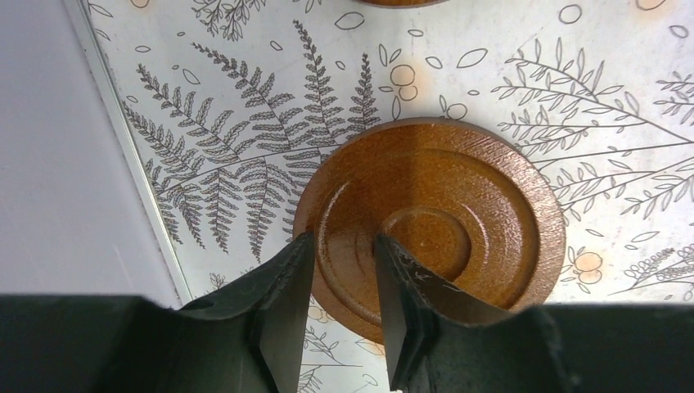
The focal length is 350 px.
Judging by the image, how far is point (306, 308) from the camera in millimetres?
135

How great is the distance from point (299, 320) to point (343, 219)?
0.047 metres

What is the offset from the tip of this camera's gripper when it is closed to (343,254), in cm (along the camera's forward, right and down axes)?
(0.7, 0.0, 0.5)

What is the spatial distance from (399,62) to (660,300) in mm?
149

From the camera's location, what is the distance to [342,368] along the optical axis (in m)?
0.201

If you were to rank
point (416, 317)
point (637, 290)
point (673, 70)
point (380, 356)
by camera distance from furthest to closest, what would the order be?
1. point (380, 356)
2. point (637, 290)
3. point (673, 70)
4. point (416, 317)

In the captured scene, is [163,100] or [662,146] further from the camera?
[163,100]

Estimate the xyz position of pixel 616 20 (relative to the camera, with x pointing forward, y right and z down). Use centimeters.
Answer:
(11.1, 8.6, -5.7)

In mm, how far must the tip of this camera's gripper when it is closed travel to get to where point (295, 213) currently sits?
25

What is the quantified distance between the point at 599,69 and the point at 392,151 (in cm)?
7.5

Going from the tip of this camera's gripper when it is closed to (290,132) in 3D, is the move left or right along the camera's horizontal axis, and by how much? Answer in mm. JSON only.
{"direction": "left", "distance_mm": 22}

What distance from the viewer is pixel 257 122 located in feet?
0.485

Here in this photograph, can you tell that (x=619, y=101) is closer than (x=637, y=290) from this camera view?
Yes

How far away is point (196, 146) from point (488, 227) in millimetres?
131

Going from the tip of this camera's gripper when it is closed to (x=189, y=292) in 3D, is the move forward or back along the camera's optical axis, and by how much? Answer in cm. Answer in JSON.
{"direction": "forward", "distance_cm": 4.8}

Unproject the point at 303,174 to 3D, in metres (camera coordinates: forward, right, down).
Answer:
(0.154, -0.020, -0.011)

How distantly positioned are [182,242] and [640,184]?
20.5 cm

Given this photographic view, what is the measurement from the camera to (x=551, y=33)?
116 millimetres

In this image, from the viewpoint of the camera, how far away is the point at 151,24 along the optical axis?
0.455 ft

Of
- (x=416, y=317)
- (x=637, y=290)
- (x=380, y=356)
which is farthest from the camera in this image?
(x=380, y=356)

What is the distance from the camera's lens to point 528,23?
0.116 m

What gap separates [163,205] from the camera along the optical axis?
0.175 meters

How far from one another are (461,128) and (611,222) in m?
0.073

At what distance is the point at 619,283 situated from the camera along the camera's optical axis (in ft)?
0.488

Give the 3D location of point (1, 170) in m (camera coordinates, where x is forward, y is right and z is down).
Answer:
(0.150, -0.150, -0.013)

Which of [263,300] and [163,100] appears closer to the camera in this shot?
[263,300]

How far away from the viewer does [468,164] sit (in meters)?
0.133
